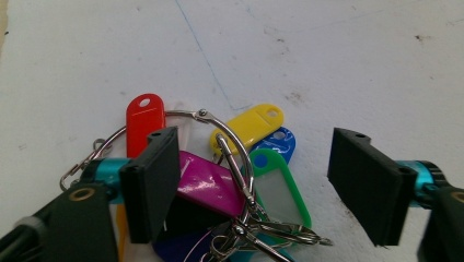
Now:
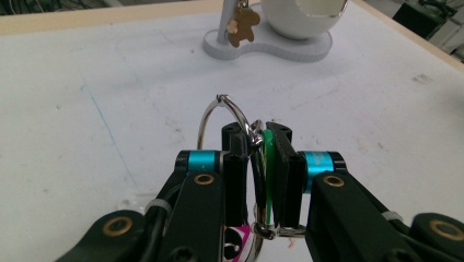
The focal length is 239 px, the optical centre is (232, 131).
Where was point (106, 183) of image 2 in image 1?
[191, 93]
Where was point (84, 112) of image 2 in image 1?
[167, 15]
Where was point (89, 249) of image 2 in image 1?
on the gripper
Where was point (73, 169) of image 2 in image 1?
[153, 74]
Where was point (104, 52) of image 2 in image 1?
out of view
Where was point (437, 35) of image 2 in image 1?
out of view
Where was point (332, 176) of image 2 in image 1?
on the gripper
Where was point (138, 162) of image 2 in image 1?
[230, 72]
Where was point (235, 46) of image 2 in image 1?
out of view
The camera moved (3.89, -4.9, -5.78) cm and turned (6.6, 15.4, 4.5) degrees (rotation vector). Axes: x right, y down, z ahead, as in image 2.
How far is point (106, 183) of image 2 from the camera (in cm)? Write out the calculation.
In image 1: (191, 93)
Lens distortion: small
Corrected for the turn = (191, 93) rotated by (-6.6, -15.4, -4.5) degrees = (119, 125)
Shift in y = 125 - 183 = -58 px
Pixels from centre = 125 - 131 = -6 px
Depth = (focal length · move down - pixels from centre · move ahead) / shift = (239 · (-4.9) - (-6) · (-5.78)) / (-58) = (-1171.1 - 34.68) / (-58) = -1205.78 / (-58) = 20.8 cm
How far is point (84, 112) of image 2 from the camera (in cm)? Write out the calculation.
In image 1: (167, 15)
Lens distortion: small
Corrected for the turn = (167, 15) rotated by (-6.6, -15.4, -4.5) degrees = (87, 44)
Shift in y = 44 - 112 = -68 px
Pixels from centre = 44 - 131 = -87 px
Depth = (focal length · move down - pixels from centre · move ahead) / shift = (239 · (-4.9) - (-87) · (-5.78)) / (-68) = (-1171.1 - 502.86) / (-68) = -1673.96 / (-68) = 24.6 cm
